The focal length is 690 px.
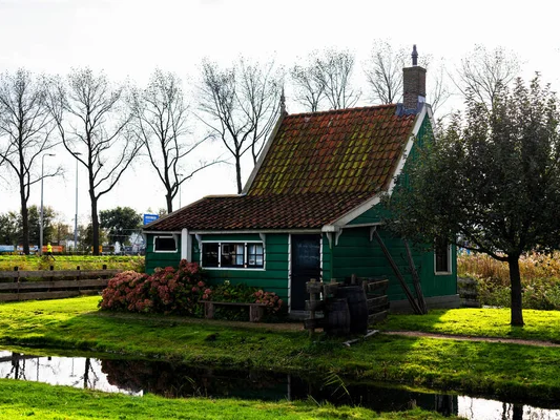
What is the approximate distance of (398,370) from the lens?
13555 millimetres

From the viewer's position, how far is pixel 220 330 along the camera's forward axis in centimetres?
1772

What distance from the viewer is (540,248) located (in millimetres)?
16843

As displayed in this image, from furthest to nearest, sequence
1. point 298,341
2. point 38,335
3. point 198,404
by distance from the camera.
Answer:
point 38,335
point 298,341
point 198,404

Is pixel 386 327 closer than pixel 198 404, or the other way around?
pixel 198 404

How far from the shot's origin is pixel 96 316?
20.7 meters

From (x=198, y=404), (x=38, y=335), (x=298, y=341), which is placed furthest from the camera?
(x=38, y=335)

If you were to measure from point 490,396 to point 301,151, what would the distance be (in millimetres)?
13251

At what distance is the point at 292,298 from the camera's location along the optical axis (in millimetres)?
19419

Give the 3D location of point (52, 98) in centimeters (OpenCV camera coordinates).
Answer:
(-1802, -884, 5434)

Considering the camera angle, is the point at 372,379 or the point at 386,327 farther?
the point at 386,327

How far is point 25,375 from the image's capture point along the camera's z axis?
46.0 ft

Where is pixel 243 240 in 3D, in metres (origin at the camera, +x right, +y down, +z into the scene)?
(-1.09, 0.92, 20.34)

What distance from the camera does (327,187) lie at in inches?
860

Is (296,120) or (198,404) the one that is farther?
(296,120)

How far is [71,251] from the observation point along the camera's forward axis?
2861 inches

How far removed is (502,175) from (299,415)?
859 cm

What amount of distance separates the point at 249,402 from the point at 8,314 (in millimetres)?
13154

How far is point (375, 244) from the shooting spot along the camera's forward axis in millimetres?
20566

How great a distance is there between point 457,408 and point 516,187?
631 centimetres

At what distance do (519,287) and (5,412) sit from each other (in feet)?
41.8

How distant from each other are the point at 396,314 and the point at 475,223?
4569 mm

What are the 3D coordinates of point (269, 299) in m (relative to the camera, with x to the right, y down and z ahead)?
(-0.29, 2.50, 19.10)
